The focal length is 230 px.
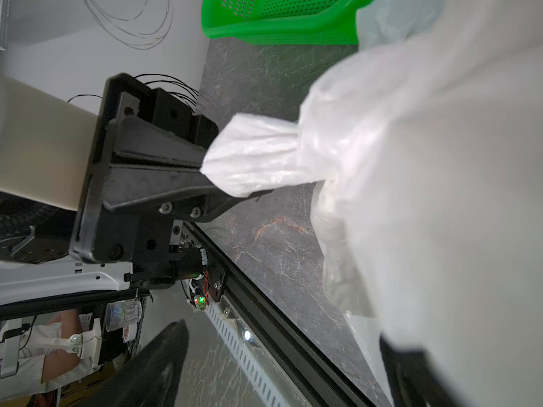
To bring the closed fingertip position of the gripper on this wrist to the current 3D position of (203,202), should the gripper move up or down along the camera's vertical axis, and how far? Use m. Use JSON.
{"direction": "up", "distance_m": 0.051}

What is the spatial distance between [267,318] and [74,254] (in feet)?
0.981

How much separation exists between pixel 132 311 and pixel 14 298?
1.808 feet

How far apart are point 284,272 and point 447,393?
0.298m

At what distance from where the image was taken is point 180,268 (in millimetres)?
468

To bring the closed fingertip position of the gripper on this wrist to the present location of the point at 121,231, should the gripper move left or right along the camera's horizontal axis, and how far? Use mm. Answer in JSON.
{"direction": "left", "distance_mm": 86}

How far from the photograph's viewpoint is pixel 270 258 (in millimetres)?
375

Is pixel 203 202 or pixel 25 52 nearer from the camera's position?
pixel 203 202

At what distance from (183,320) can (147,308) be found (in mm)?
291

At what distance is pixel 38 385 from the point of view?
43.22 inches

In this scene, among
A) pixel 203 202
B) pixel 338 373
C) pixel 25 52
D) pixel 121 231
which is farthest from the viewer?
pixel 25 52

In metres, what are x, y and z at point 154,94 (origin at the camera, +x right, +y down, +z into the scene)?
(-0.074, -0.065, 0.149)

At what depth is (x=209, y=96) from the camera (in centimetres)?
59.4

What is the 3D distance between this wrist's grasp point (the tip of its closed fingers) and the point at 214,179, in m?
0.067

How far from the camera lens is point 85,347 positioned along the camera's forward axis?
1.155 m

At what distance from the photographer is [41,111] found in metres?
0.113

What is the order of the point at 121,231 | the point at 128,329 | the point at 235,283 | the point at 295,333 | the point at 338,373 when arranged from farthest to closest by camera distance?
the point at 128,329, the point at 235,283, the point at 295,333, the point at 338,373, the point at 121,231

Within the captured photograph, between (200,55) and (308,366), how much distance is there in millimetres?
769

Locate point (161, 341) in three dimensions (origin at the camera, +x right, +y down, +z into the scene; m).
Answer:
(-0.038, 0.045, 0.082)

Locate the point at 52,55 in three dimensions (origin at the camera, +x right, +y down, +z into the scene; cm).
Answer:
(-47.1, -29.8, 51.7)

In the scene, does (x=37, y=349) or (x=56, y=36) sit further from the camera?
(x=37, y=349)

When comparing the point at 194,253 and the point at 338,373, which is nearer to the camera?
the point at 338,373

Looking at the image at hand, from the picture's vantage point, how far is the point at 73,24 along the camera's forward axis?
20.58 inches

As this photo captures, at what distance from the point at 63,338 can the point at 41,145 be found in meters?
1.491

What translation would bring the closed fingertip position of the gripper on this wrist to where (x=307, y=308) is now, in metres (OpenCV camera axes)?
(0.045, 0.084, 0.216)

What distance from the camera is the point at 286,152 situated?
0.083 meters

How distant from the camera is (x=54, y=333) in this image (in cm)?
115.2
